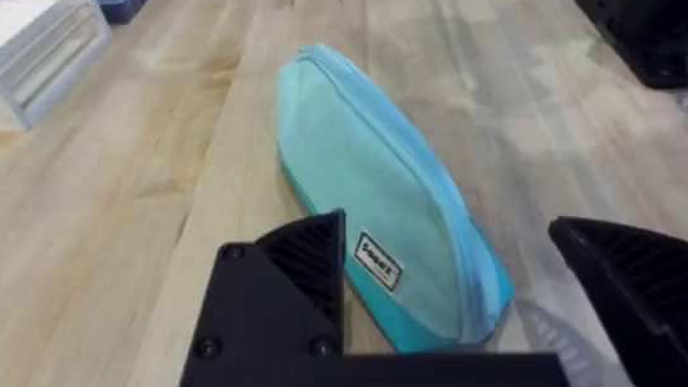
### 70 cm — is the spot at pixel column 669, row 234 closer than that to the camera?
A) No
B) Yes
B)

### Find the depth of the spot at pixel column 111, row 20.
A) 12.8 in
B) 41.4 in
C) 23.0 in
C)

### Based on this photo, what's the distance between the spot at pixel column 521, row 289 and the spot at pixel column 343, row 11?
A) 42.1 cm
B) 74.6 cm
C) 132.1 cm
A)

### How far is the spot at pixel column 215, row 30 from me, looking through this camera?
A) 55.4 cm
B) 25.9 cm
A)

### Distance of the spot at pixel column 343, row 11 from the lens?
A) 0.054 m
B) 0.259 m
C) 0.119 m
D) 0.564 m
D)

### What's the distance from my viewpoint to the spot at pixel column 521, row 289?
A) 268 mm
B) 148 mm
A)

